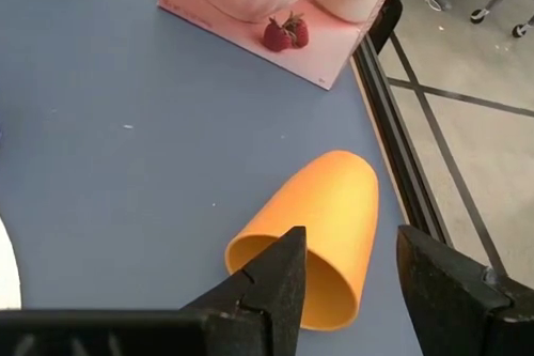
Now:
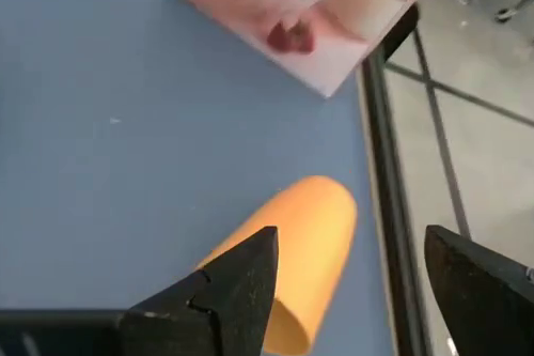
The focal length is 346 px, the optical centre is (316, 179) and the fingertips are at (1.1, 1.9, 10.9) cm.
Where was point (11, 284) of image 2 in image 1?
[47, 290]
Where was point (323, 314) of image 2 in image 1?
[364, 278]
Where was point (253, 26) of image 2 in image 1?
[246, 30]
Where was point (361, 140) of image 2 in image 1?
[367, 122]
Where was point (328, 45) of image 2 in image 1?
[321, 35]
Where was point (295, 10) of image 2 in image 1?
[285, 4]
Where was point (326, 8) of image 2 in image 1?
out of view
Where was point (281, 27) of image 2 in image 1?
[273, 25]
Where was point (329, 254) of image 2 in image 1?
[359, 221]
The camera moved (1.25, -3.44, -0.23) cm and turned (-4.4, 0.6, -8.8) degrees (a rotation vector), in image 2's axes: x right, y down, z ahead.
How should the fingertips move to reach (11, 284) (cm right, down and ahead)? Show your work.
Same point in image 1: (47, 290)
Lens distortion: small
With the camera's turn undone = (47, 290) rotated by (4.4, -0.6, 8.8) degrees = (34, 220)
Parallax in y = 220 - 284 = -64 px
Pixels from centre = 220 - 179 = 41 px
Depth = (focal length × move down - pixels from centre × move ahead) / parallax = (346 × (-3.44) - 41 × (-0.23)) / (-64) = (-1190.24 - (-9.43)) / (-64) = -1180.81 / (-64) = 18.5 cm
Right of the camera ≈ -16.6 cm
Down from the camera ≈ 5.7 cm
Offset = (right, down, depth) - fingertips = (-16.6, 5.7, 18.5) - (1.1, 1.9, 10.9) = (-17.7, 3.8, 7.6) cm
If I closed now, would that point be between the fingertips? no
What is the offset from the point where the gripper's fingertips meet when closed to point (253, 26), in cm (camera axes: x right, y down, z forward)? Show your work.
Same point in image 1: (246, 30)
Lens distortion: small
With the camera's turn undone = (246, 30) rotated by (4.4, -0.6, 8.8) degrees = (266, -13)
Parallax in y = -13 - 26 = -39 px
Pixels from centre = -13 - 179 = -192 px
Depth = (focal length × move down - pixels from centre × move ahead) / parallax = (346 × (-3.44) - (-192) × (-0.23)) / (-39) = (-1190.24 - 44.16) / (-39) = -1234.4 / (-39) = 31.7 cm
Right of the camera = (x - centre x) × depth / focal length = (253 - 316) × 31.7 / 346 = -5.8 cm
Down from the camera = (y - centre y) × depth / focal length = (26 - 179) × 31.7 / 346 = -14.0 cm
Offset = (right, down, depth) - fingertips = (-5.8, -14.0, 31.7) - (1.1, 1.9, 10.9) = (-6.9, -15.9, 20.8) cm
If I closed now, would that point be between the fingertips? no
